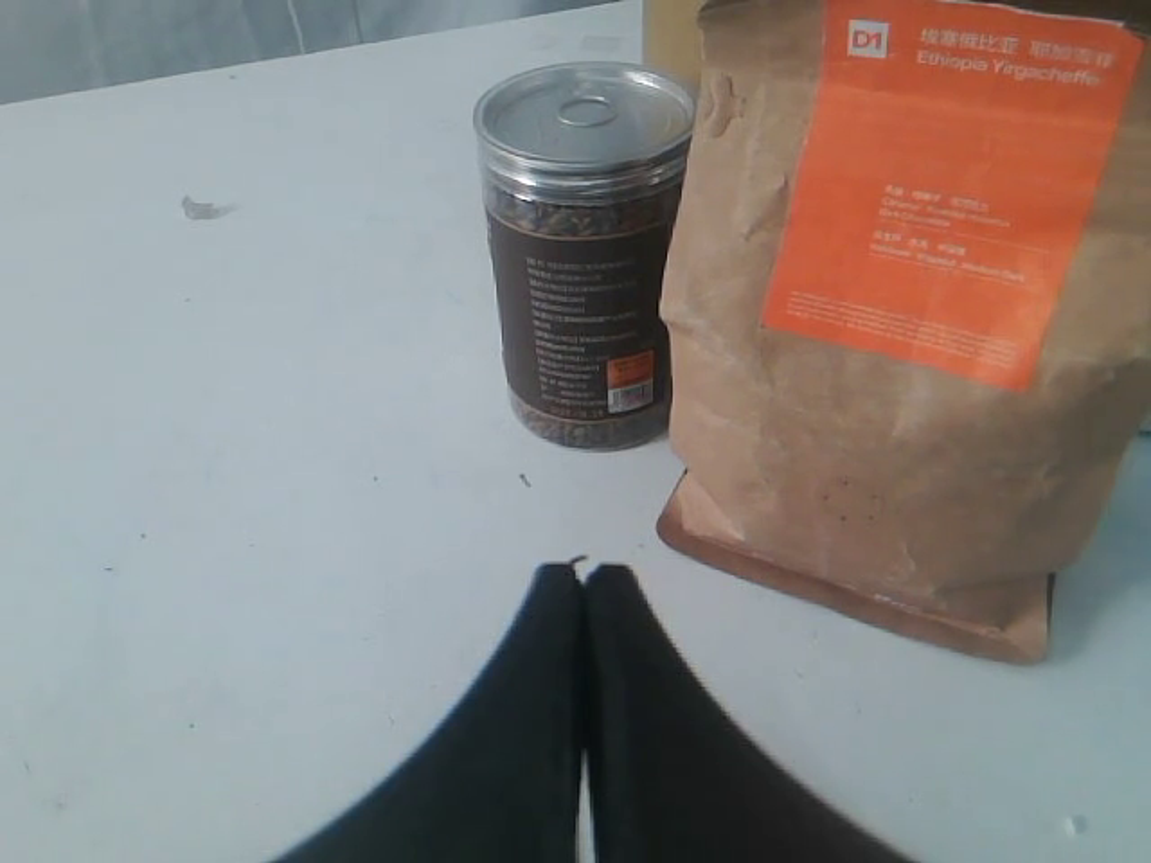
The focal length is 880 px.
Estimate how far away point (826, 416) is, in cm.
23.1
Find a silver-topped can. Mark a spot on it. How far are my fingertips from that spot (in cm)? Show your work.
Where the fingertips would meet: pixel (585, 627), depth ~ 12.0 cm
Silver-topped can: pixel (585, 252), depth ~ 27.1 cm
Ahead = object depth - fingertip depth = 27.1 - 12.0 = 15.1 cm
Right of the fingertips ~ 0.2 cm
Down from the fingertips ~ -7.4 cm
Total distance = sqrt(ahead**2 + right**2 + down**2) = sqrt(15.1**2 + 0.2**2 + (-7.4)**2) = 16.8 cm
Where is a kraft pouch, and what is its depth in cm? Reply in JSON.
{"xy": [898, 308], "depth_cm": 21.6}
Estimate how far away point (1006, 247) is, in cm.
20.2
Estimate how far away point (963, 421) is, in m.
0.215
